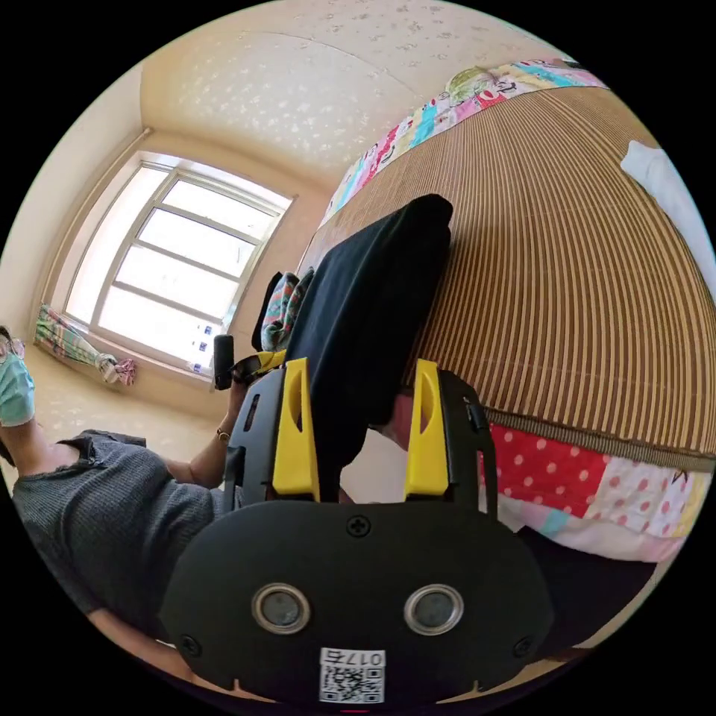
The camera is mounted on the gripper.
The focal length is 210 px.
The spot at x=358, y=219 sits 0.618 metres from the camera.
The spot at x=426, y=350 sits 0.232 metres from the camera.
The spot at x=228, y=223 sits 1.469 metres from the camera.
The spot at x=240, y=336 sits 1.538 metres from the camera.
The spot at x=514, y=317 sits 0.158 metres from the camera.
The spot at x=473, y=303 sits 0.197 metres from the camera.
